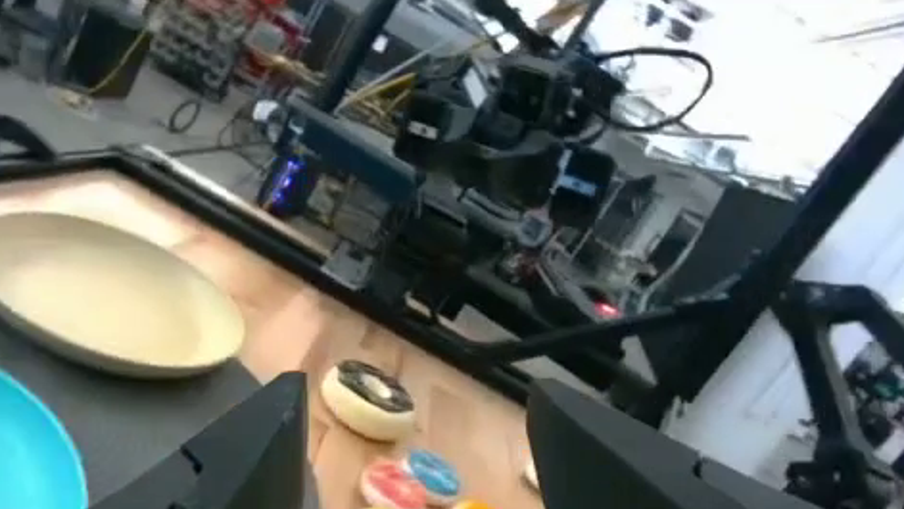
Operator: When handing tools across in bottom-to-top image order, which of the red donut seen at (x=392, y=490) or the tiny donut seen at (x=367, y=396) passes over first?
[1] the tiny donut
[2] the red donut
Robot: 2
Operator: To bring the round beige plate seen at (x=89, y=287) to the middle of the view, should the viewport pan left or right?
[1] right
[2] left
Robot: 2
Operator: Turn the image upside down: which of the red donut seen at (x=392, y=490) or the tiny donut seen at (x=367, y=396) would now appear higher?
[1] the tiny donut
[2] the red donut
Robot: 2
